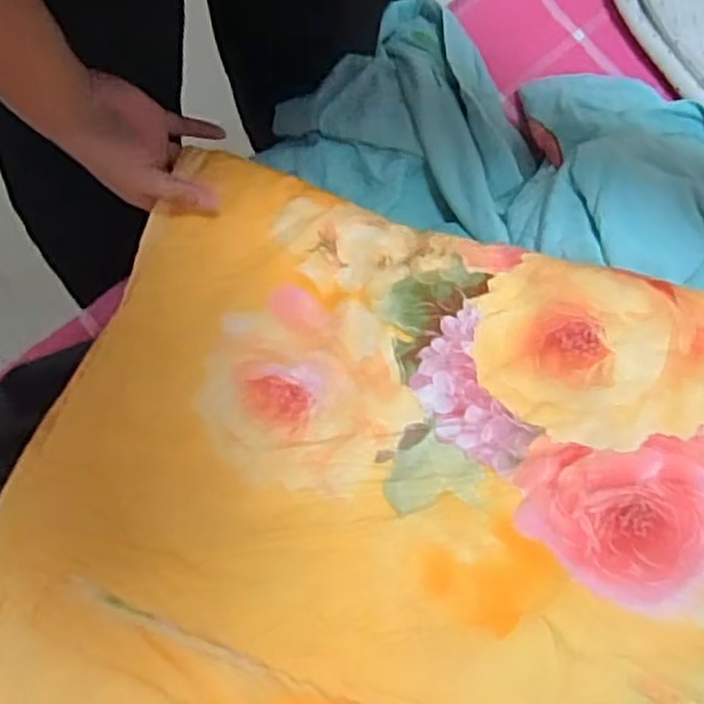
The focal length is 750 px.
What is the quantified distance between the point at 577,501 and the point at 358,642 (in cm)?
16.7

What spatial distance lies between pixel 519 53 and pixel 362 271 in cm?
31.6

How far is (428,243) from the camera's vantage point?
0.583 meters

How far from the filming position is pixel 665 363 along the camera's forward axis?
19.59 inches

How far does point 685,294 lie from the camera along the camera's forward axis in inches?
20.21

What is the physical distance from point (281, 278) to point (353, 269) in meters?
0.055

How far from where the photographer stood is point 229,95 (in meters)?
0.898

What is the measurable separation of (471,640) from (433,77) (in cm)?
47.7

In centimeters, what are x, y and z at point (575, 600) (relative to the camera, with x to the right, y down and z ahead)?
(14.7, 16.1, 47.5)

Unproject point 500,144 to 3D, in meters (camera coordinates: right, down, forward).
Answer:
(0.134, -0.182, 0.647)

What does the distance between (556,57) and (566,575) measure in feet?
1.655

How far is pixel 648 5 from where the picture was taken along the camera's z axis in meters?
0.684

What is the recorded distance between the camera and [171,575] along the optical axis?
47.4cm

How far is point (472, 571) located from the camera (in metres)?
0.487

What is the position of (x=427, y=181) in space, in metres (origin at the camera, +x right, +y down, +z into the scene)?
(0.072, -0.153, 0.671)

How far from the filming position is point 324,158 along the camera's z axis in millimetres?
684

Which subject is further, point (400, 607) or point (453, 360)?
point (453, 360)

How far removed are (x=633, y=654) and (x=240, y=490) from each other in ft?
0.887

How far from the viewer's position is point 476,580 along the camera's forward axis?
48.5 cm
